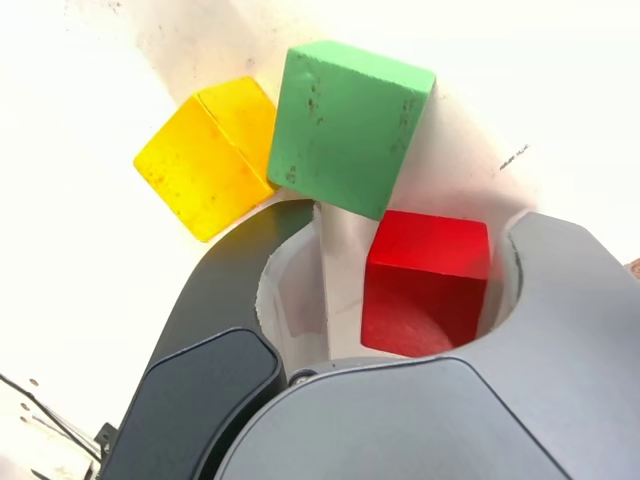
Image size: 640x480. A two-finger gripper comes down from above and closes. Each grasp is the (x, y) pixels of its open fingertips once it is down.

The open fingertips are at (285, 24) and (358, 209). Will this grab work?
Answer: Yes

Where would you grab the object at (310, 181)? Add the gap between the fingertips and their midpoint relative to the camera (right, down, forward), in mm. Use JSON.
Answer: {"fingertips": [[256, 13], [310, 231]], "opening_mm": 82, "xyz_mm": [-12, -40, 147]}

